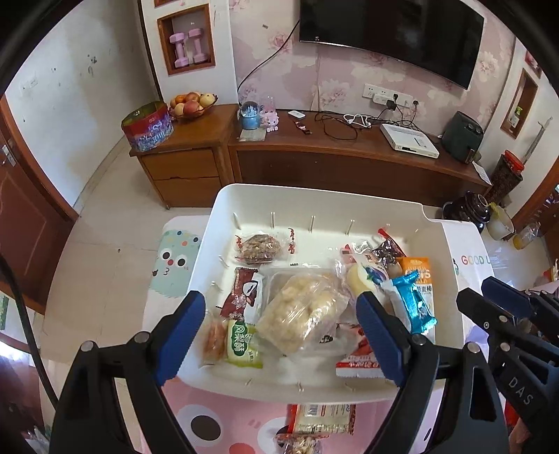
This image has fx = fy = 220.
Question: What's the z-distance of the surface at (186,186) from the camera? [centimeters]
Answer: 103.8

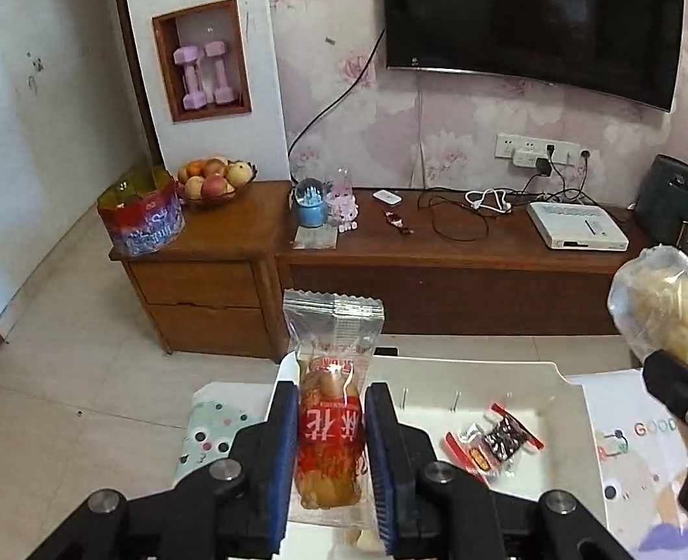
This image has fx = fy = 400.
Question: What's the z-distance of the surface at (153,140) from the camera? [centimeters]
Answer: 262.9

